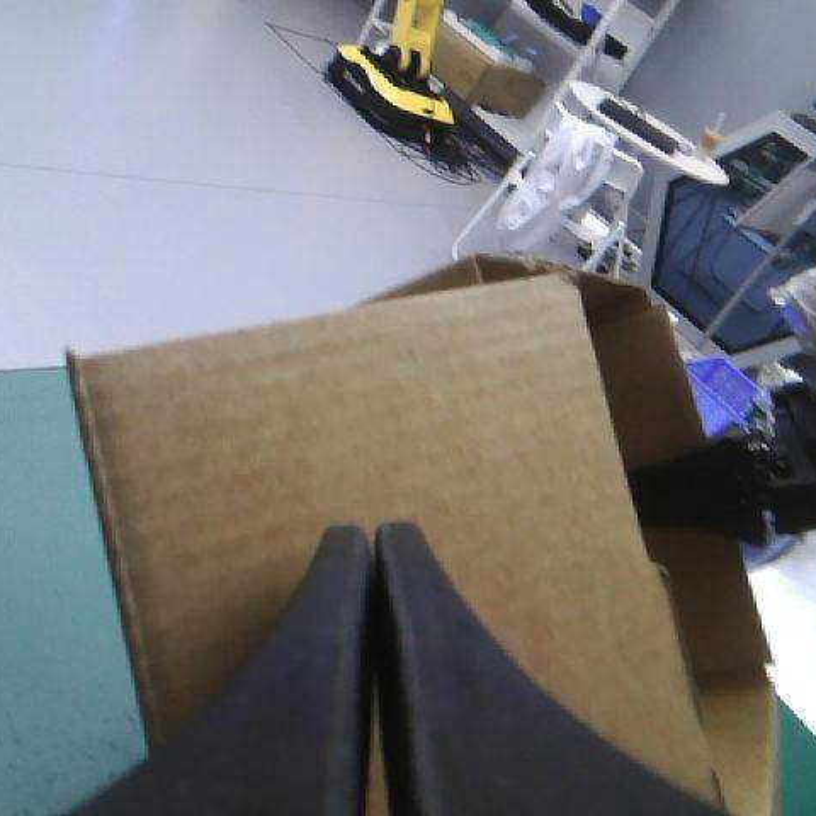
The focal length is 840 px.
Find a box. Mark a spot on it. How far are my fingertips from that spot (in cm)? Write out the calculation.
Where the fingertips would meet: at (374, 587), depth ~ 12.0 cm
Box: at (470, 68), depth ~ 337.6 cm
Forward = object depth - fingertip depth = 337.6 - 12.0 = 325.6 cm
Right of the fingertips ~ 42.3 cm
Down from the fingertips ~ -122.3 cm
Total distance = sqrt(forward**2 + right**2 + down**2) = sqrt(325.6**2 + 42.3**2 + (-122.3)**2) = 350.4 cm
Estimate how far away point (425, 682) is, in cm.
7.8
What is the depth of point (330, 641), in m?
0.09
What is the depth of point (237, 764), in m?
0.07
